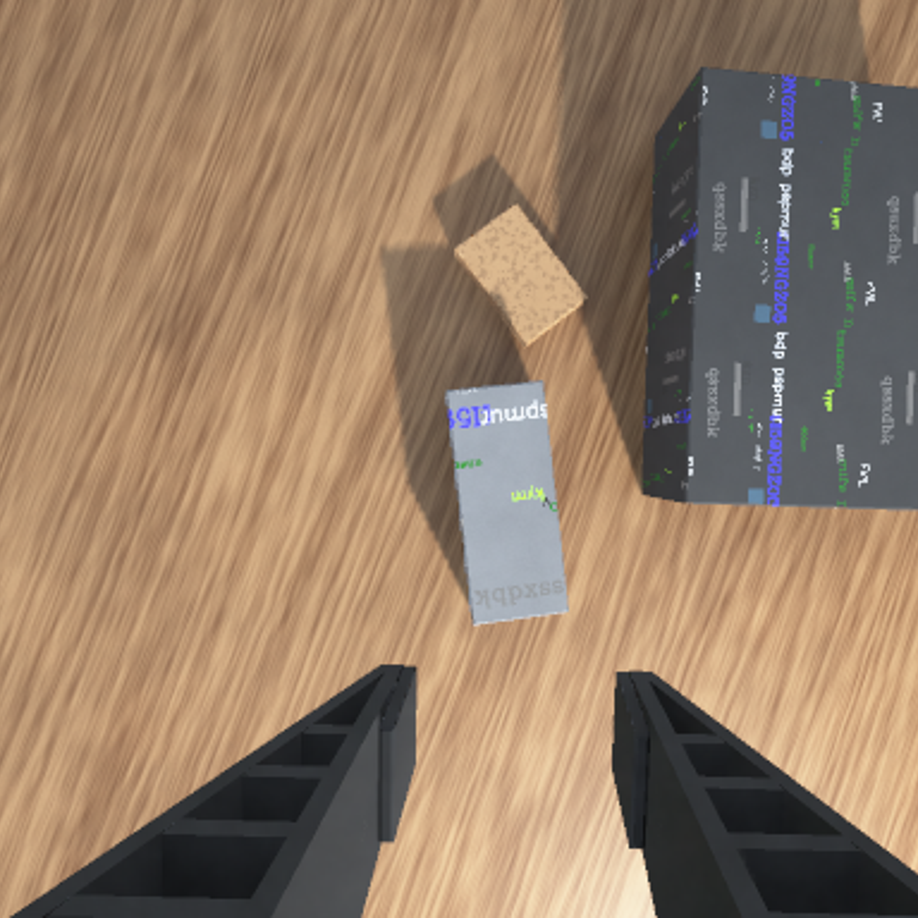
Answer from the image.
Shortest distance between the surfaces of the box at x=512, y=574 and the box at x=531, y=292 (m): 0.018
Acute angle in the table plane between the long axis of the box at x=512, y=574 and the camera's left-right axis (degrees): 84
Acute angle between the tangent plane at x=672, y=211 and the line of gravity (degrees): 0
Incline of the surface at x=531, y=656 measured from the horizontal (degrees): 0
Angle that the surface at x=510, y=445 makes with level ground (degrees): 0
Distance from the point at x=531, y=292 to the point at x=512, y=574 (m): 0.119
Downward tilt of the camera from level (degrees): 89
